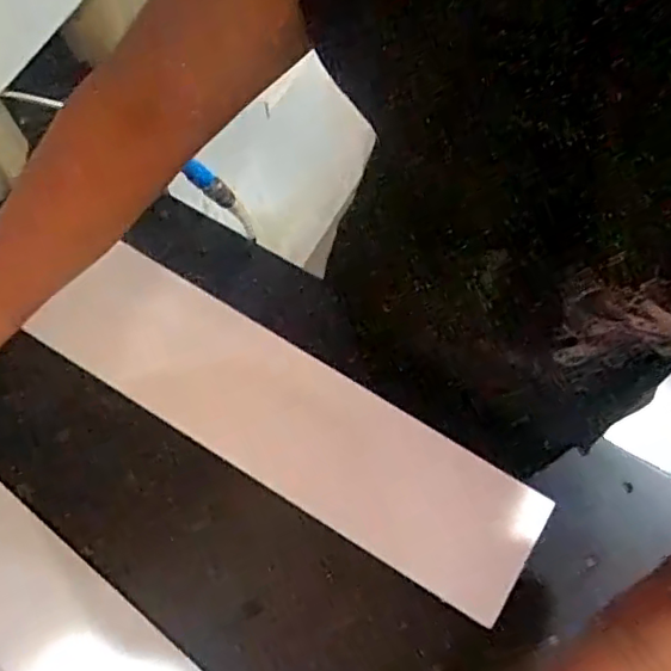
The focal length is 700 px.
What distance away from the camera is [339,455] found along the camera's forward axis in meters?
0.615

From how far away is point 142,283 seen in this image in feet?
2.084

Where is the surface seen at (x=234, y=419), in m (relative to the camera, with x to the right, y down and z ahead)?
(-0.089, 0.074, 0.616)

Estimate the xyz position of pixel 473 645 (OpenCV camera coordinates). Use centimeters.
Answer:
(12.1, 27.2, 61.5)

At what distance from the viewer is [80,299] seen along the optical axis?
63.0 cm

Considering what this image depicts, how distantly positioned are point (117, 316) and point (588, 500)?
1.545 ft

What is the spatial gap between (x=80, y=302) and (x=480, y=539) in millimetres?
407

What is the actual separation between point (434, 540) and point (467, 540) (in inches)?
1.10

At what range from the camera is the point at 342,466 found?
0.614 metres

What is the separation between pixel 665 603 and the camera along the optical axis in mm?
462

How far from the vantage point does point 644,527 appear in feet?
2.103

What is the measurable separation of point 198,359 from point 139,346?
0.181ft

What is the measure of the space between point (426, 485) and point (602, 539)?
180 mm

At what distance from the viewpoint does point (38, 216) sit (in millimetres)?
490

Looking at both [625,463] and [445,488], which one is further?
[625,463]

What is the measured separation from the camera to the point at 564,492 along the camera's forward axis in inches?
26.52

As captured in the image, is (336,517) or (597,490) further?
(597,490)

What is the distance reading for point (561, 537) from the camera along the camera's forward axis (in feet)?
2.143

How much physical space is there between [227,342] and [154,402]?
8.4 cm

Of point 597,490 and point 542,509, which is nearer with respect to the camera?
point 542,509

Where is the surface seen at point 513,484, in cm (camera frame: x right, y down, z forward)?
(15.2, 12.7, 59.5)
